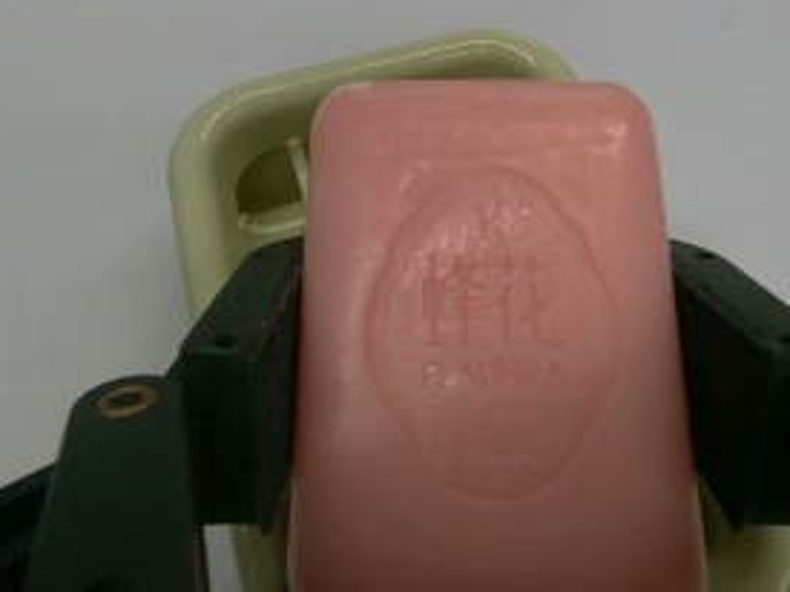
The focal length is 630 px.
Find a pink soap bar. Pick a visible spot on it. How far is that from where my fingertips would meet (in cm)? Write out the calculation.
Where the fingertips would meet: at (464, 289), depth: about 11.4 cm
Pink soap bar: at (492, 469), depth: about 7.3 cm
Forward = object depth - fingertip depth = 7.3 - 11.4 = -4.1 cm
Right of the fingertips: about 0.0 cm
Down from the fingertips: about 1.9 cm
Total distance = sqrt(forward^2 + right^2 + down^2) = sqrt((-4.1)^2 + 0.0^2 + 1.9^2) = 4.5 cm
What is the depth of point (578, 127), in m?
0.09
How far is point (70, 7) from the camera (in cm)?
17.9
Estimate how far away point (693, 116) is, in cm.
16.3
